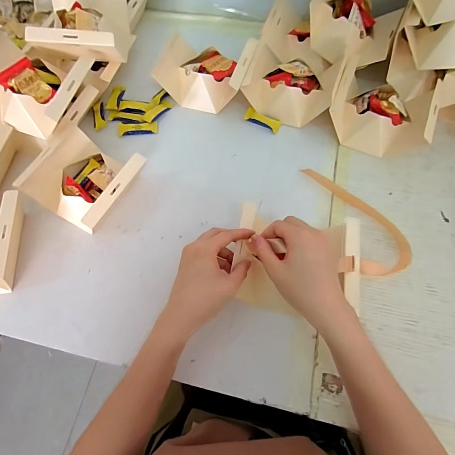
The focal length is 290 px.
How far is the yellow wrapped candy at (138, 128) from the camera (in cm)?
51.0
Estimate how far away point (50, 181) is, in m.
0.400
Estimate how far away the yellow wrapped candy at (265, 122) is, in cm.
50.9
